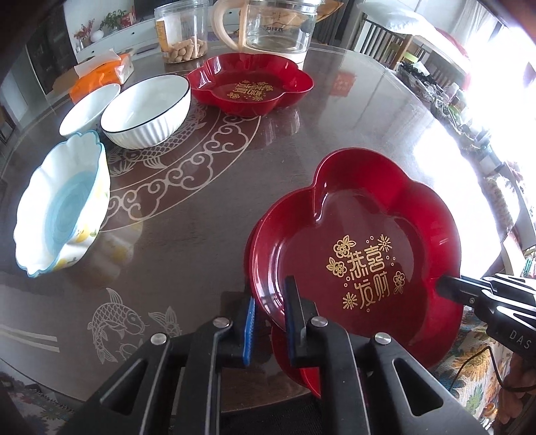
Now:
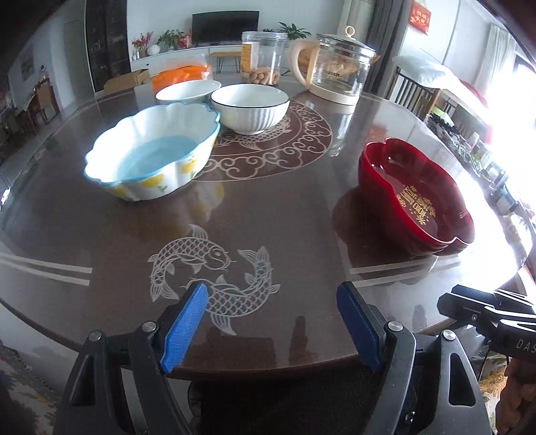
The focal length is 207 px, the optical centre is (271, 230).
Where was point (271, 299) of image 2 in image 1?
hidden
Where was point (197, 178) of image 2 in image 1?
[104, 228]
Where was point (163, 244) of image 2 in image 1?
[93, 311]
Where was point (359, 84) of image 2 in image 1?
[305, 37]
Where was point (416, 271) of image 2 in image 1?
hidden
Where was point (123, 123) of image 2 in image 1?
[35, 178]
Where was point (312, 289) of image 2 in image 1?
hidden
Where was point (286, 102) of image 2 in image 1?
[183, 97]
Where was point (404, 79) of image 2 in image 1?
[372, 24]
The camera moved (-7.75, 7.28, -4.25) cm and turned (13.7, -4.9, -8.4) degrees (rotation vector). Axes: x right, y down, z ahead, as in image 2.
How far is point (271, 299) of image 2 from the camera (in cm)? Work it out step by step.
In image 1: hidden, so can't triangulate
Depth ≈ 15.7 cm
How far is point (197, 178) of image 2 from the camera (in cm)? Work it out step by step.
In image 1: (104, 228)
Lens distortion: too large to triangulate
Depth ≈ 22.1 cm
